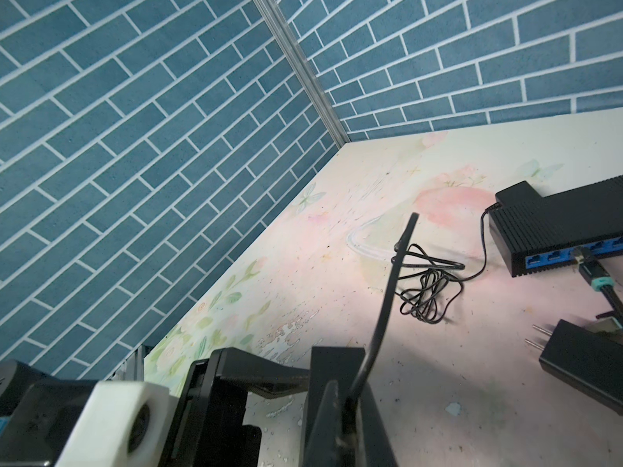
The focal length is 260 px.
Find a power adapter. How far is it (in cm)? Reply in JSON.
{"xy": [594, 364], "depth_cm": 17.2}
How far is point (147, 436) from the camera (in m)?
0.122
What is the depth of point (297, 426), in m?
0.281
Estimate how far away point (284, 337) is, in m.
0.383
